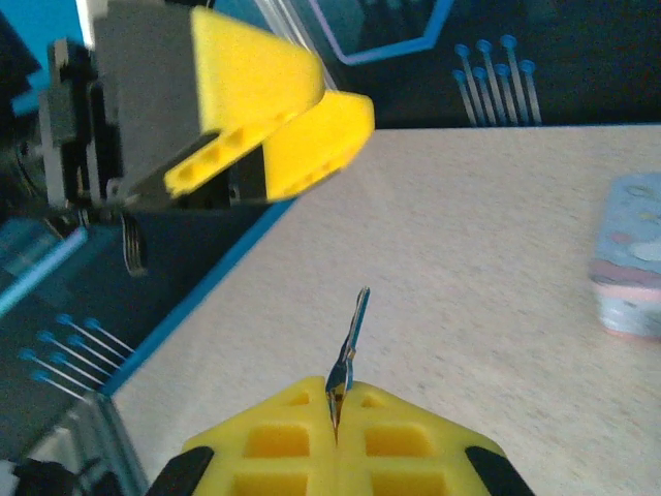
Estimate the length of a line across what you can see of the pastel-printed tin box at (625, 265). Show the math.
Physical span ≈ 14.1 cm
Edges: (625, 176), (625, 334)
Span in the image = 334 - 176 = 158 px
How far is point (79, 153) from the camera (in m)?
0.143
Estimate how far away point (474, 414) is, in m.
0.364
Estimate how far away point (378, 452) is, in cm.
7.2
